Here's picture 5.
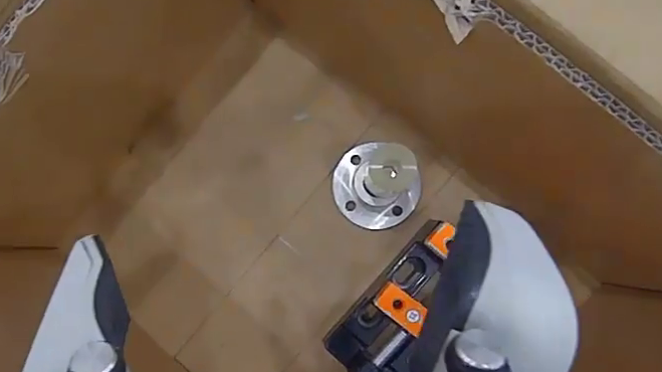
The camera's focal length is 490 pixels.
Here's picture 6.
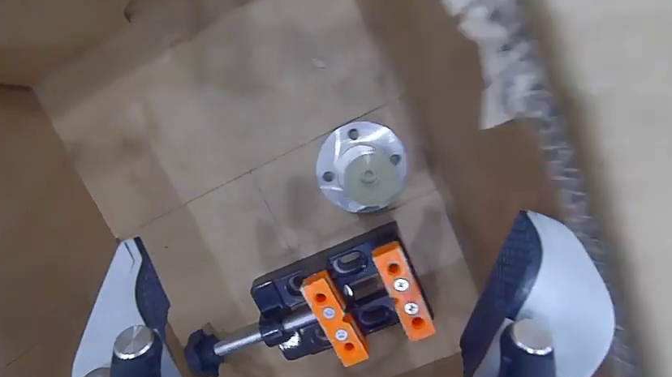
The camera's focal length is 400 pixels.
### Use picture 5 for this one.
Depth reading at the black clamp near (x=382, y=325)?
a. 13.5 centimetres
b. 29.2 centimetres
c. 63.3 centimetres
b.

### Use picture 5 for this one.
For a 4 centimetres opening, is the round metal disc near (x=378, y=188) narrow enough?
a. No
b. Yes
a.

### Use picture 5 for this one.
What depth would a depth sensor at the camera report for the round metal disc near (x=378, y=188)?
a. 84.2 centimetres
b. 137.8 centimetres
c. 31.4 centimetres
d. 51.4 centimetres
c.

